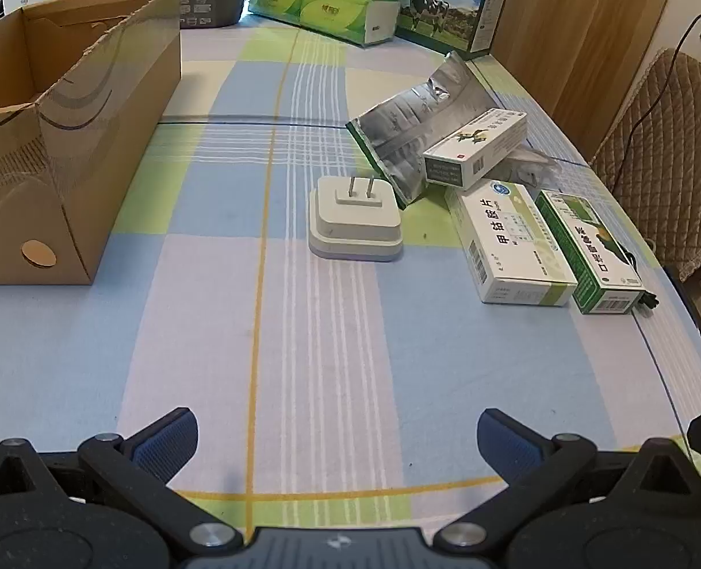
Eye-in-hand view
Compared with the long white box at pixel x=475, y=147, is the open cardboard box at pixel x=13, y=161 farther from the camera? Nope
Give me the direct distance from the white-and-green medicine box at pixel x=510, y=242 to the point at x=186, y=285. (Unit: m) About 0.22 m
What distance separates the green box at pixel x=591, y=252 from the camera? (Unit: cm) About 30 cm
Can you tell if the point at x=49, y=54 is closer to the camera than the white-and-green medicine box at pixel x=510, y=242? Nope
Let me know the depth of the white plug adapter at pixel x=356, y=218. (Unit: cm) About 28 cm
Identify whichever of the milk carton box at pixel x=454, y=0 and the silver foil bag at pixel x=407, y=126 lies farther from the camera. The milk carton box
